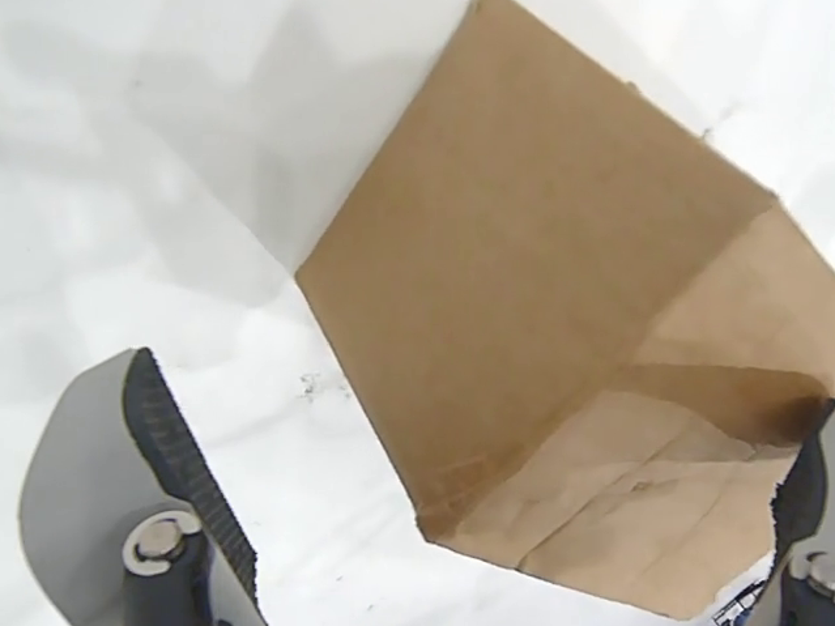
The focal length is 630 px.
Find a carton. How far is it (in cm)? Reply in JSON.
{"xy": [567, 292], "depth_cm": 10.5}
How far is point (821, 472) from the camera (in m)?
0.10
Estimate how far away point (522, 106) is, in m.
0.12
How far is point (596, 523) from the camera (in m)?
0.12
